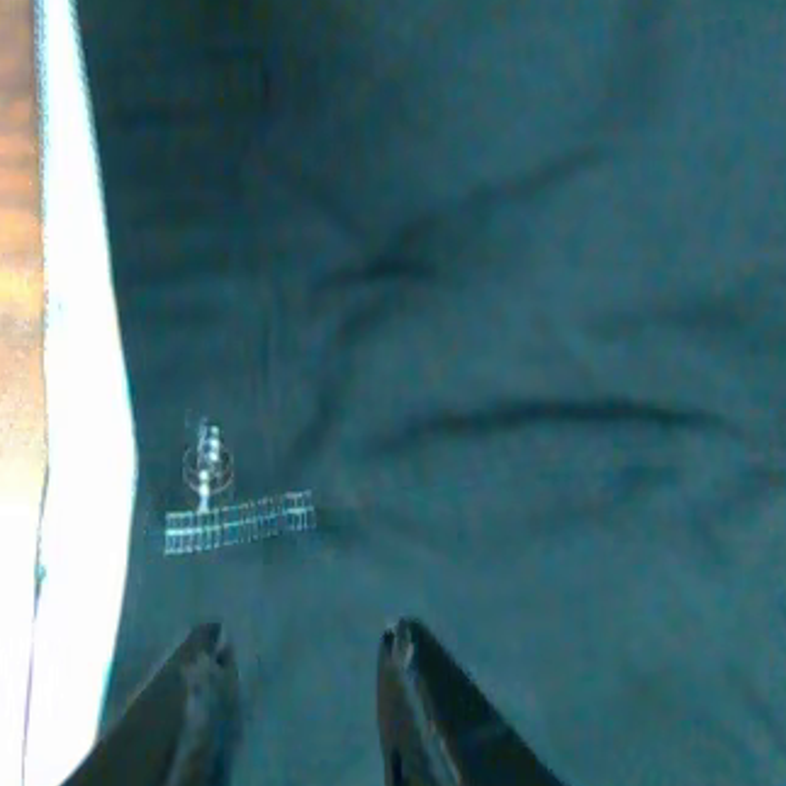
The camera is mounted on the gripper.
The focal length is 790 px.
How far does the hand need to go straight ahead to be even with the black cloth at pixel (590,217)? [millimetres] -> 191 mm
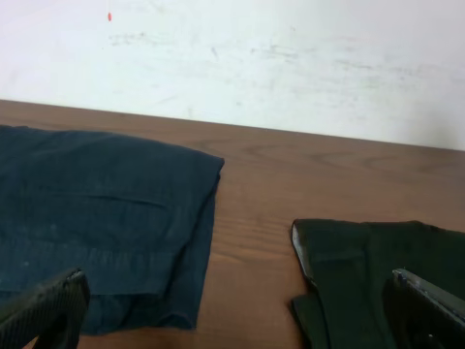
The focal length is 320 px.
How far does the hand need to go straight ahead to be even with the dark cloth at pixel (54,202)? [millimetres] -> 182 mm
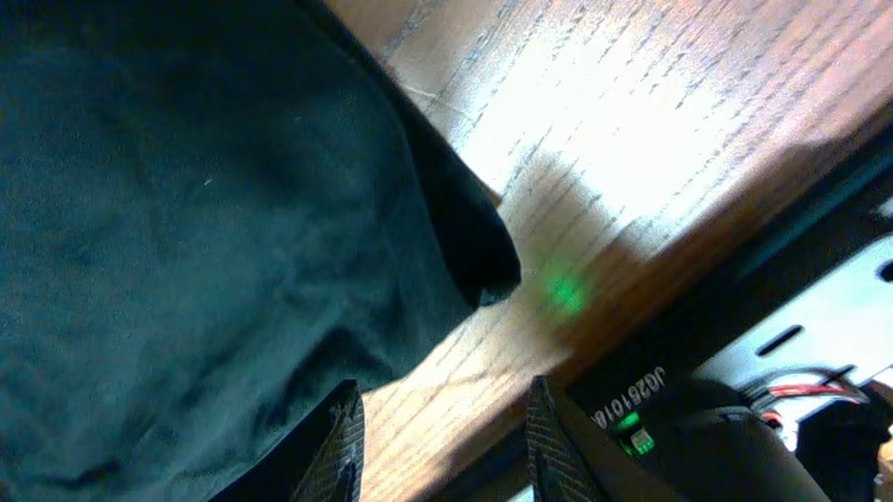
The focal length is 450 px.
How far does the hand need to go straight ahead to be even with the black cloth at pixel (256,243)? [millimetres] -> 46 mm
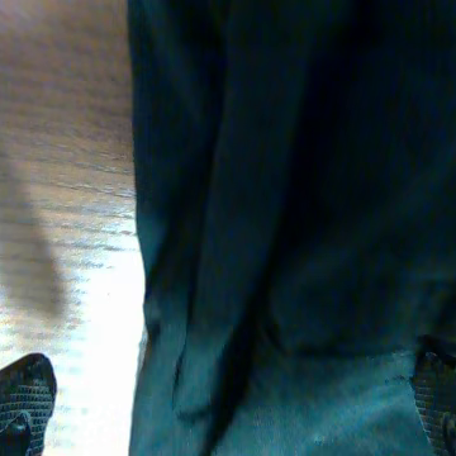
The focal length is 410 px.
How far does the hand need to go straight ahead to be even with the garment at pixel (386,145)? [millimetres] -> 29 mm
